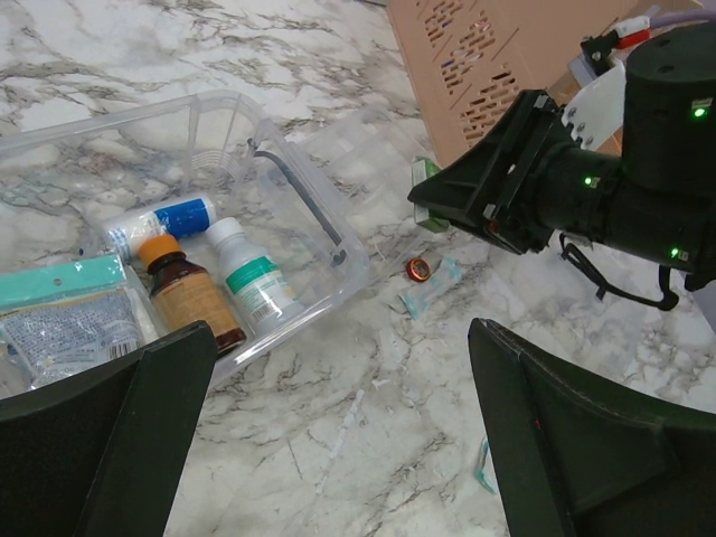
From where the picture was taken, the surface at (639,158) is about 22cm away.
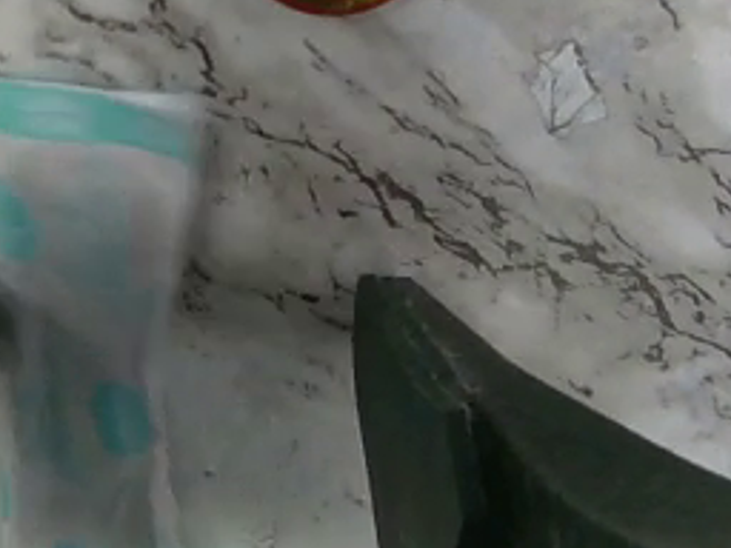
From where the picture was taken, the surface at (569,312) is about 16cm away.
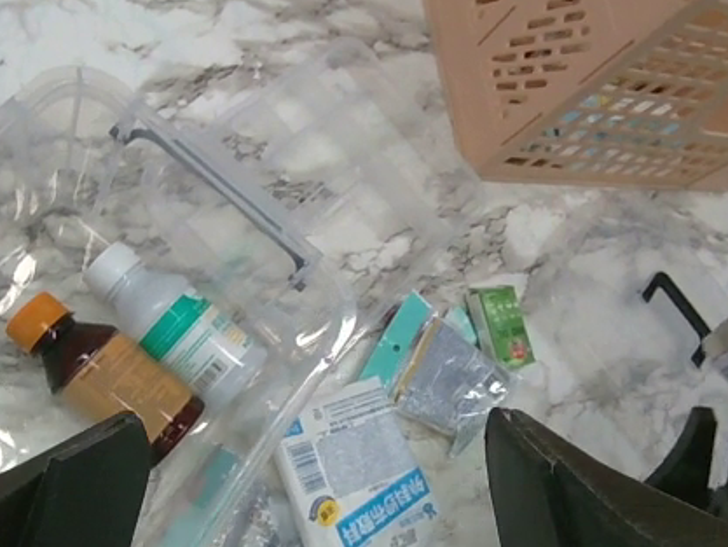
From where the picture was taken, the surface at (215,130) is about 44cm away.
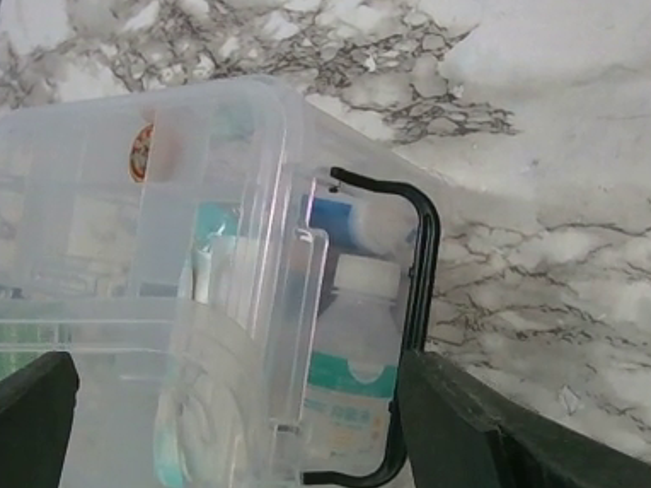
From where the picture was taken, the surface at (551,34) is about 30cm away.
